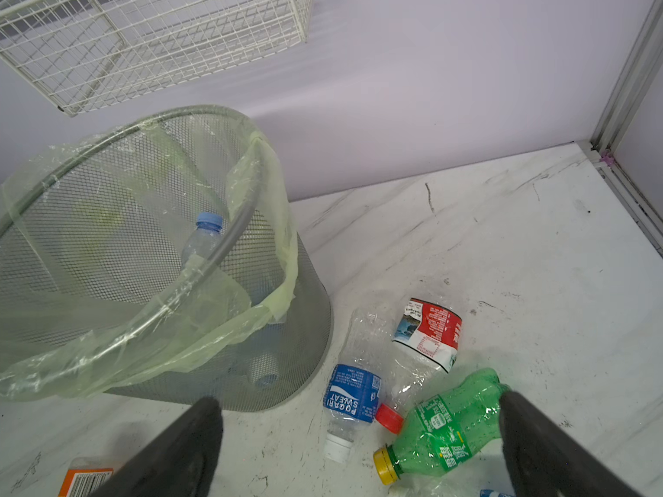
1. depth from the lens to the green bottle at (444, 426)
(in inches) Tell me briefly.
11.4in.
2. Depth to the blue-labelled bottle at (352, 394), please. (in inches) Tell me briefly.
I'd say 13.1in.
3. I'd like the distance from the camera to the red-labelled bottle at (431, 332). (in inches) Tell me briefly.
It's about 14.2in away.
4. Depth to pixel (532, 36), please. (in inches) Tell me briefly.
About 15.3in.
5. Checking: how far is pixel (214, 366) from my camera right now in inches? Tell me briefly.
Depth: 10.0in.
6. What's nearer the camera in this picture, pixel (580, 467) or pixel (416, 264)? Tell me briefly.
That would be pixel (580, 467).
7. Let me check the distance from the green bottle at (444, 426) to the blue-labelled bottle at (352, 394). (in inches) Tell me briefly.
The distance is about 4.0in.
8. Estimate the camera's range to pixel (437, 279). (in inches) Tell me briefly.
Somewhere near 17.3in.
